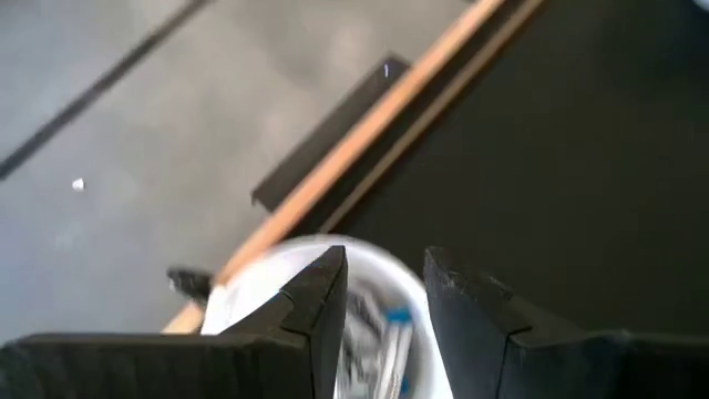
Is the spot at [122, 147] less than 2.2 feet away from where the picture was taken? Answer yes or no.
No
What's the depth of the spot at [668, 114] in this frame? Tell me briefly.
Approximately 1.2 feet.
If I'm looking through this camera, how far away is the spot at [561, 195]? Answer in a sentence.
The depth is 1.1 feet.
